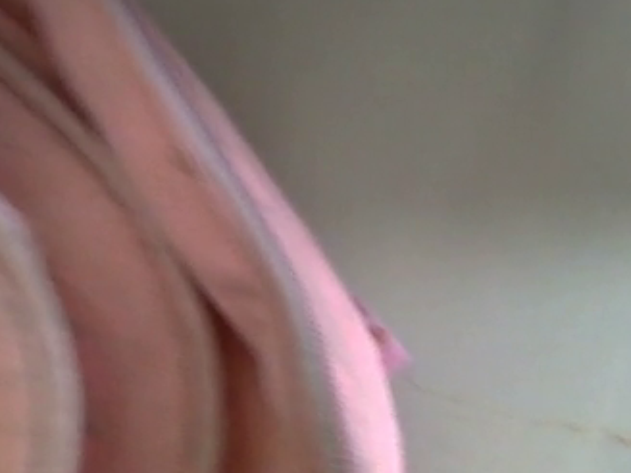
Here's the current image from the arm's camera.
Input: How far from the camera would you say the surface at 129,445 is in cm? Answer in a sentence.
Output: The range from the camera to the surface at 129,445 is 14.9 cm.
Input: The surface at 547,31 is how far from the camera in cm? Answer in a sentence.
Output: The camera is separated from the surface at 547,31 by 24.1 cm.
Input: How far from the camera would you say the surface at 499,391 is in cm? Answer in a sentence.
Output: The scene depth at the surface at 499,391 is 21.5 cm.
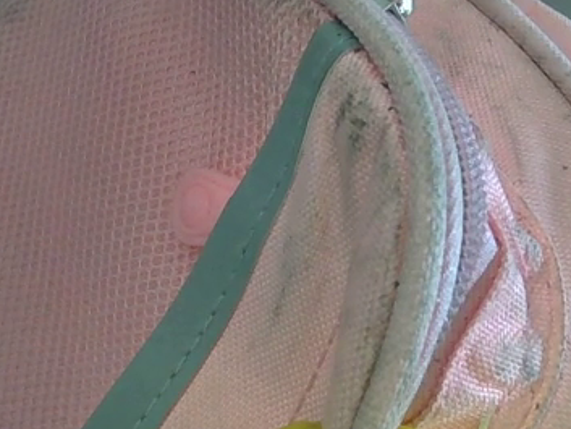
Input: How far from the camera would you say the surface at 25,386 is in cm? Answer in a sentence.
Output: The range from the camera to the surface at 25,386 is 14.1 cm.
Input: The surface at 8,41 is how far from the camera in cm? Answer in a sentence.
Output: The camera is separated from the surface at 8,41 by 14.9 cm.
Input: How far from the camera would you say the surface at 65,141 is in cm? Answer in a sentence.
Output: The scene depth at the surface at 65,141 is 14.0 cm.
